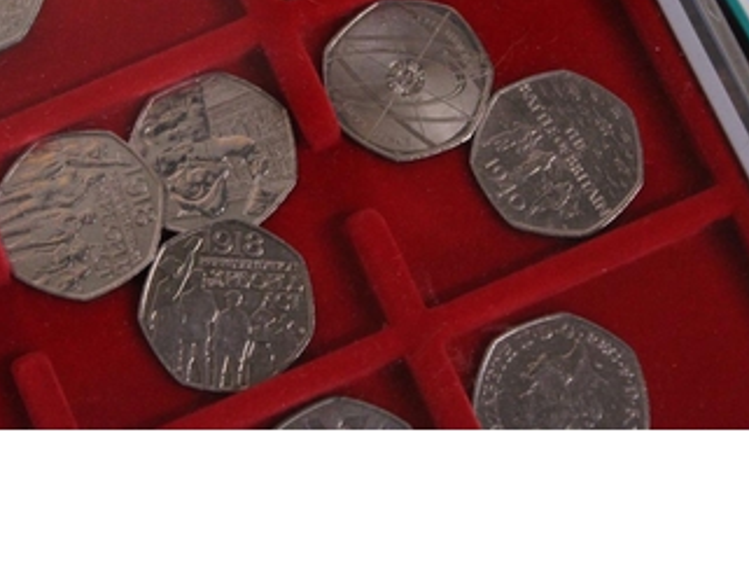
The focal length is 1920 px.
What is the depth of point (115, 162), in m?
0.306
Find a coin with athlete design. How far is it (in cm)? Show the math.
Position in the image: (561, 379)
Opposite edges: (479, 374), (642, 381)
Span in pixels = sqrt((642 - 479)^2 + (381 - 374)^2) = 163 px
Real span ≈ 2.6 cm
Distance from the camera = focal length * real span / span in pixels = 1920 * 2.6 / 163 = 30.6 cm
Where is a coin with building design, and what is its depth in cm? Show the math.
Position in the image: (227, 307)
Opposite edges: (143, 332), (309, 281)
Span in pixels = sqrt((309 - 143)^2 + (332 - 281)^2) = 174 px
Real span ≈ 2.7 cm
Distance from the camera = focal length * real span / span in pixels = 1920 * 2.7 / 174 = 29.8 cm
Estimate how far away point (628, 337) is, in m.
0.310
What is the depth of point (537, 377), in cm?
30.6
